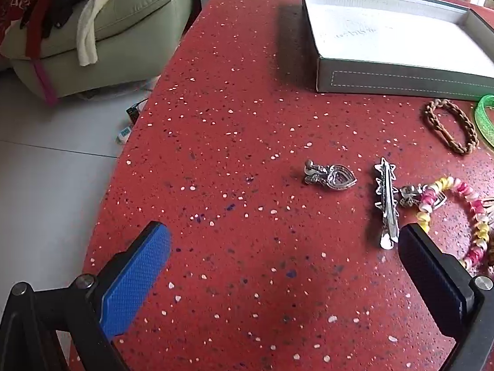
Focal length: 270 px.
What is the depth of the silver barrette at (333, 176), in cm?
17.8
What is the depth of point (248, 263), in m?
0.143
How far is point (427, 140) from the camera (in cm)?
19.7
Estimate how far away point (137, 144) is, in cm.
19.7
